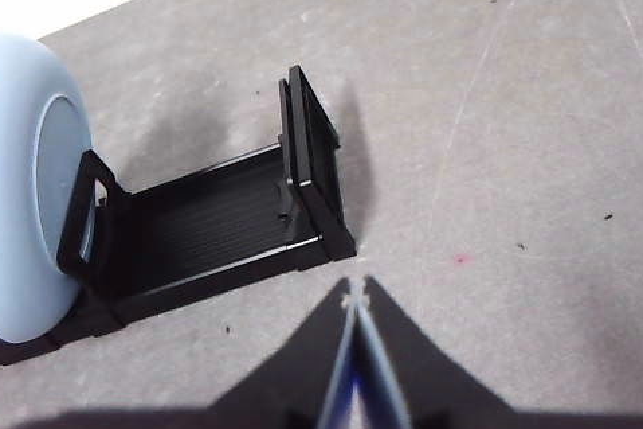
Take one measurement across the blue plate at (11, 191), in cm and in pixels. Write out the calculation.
Actual size: about 18.0 cm
Edges: (1, 339), (30, 39)
Apparent size = sqrt((30 - 1)^2 + (339 - 39)^2) = 301 px
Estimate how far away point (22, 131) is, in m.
0.338
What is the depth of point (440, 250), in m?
0.381
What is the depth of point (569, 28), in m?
0.471
